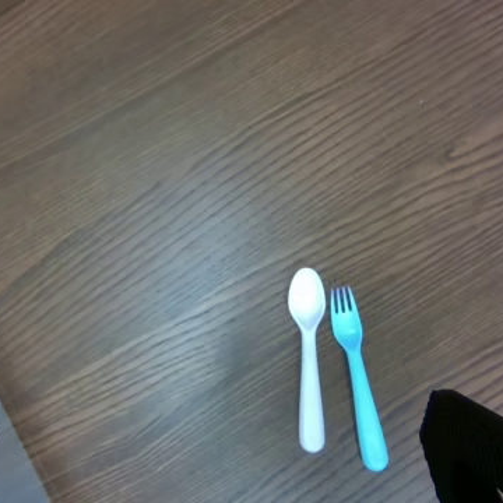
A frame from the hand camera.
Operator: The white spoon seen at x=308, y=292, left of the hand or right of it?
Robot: Right
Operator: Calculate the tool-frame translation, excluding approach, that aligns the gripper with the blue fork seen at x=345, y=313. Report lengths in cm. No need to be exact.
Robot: 13 cm right; 15 cm down
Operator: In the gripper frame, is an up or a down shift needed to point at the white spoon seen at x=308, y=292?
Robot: Down
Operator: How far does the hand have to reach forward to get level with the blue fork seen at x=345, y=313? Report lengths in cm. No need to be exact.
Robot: Approximately 27 cm
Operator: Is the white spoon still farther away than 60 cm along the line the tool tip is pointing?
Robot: No
